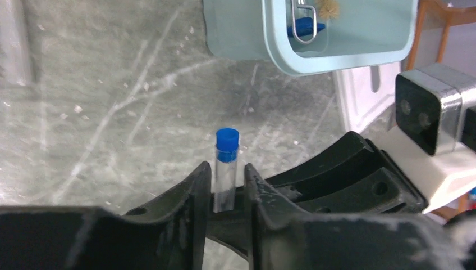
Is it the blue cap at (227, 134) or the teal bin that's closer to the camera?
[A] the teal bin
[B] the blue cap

[B] the blue cap

